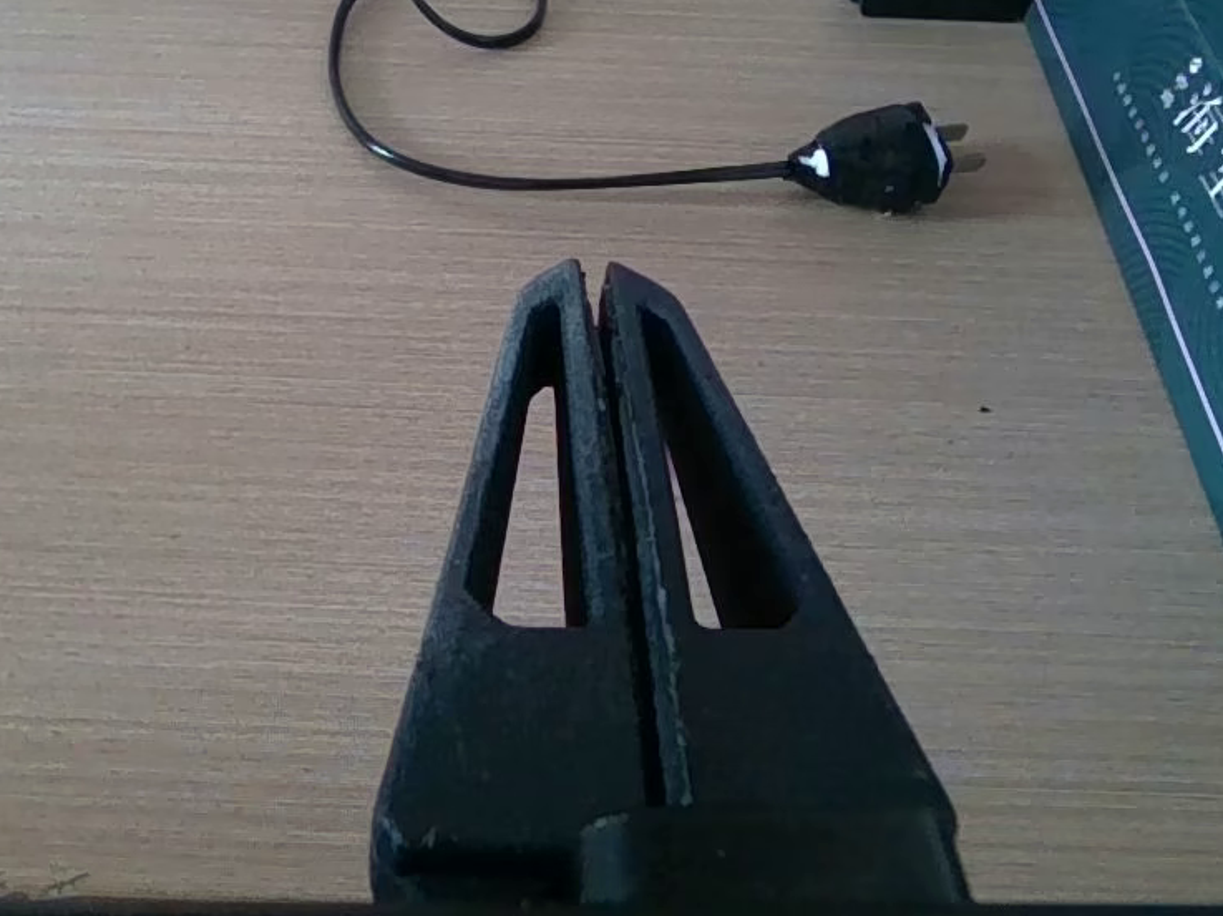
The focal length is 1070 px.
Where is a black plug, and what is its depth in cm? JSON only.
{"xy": [878, 163], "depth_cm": 34.1}
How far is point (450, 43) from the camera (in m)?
0.39
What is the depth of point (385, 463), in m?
0.29
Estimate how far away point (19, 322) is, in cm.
30.9
